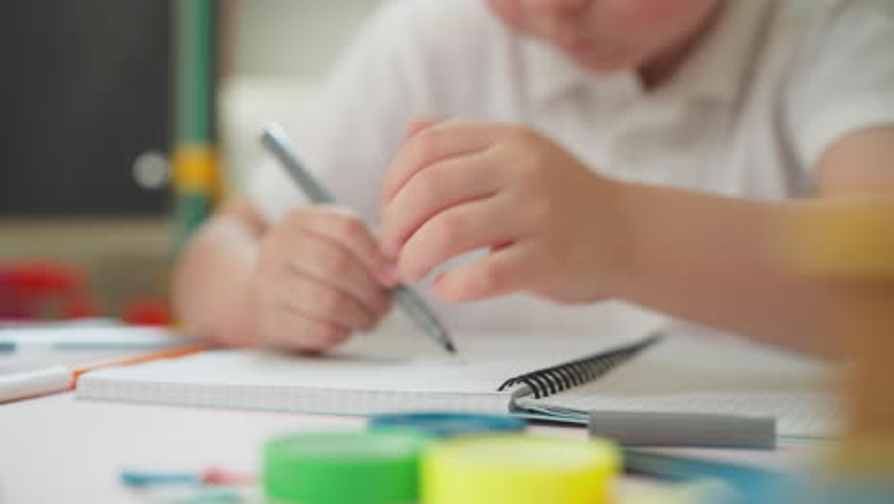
Measured in 3D, the distance from pixel column 646, row 140 to the container lid at pixel column 447, row 422 is 448 millimeters.
Relative to the camera, the notebook spiral binding sits at a depth of 629 millimeters.
The camera sees the spiral notebook at a depth of 596 millimeters.
From the lens, the container lid at pixel column 447, row 422 is about 489 millimeters away.
The camera's distance to pixel column 314, row 405 comes out to 578 millimeters.
